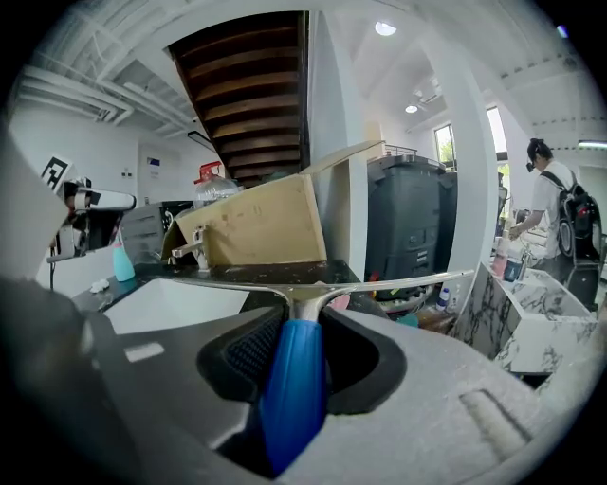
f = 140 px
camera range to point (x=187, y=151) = 89 inches
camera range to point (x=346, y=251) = 29 inches
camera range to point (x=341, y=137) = 25 inches
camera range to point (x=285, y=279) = 15 inches
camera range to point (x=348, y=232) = 28 inches
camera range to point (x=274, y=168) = 85 inches
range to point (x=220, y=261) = 20 inches
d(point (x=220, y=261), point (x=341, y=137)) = 32 inches
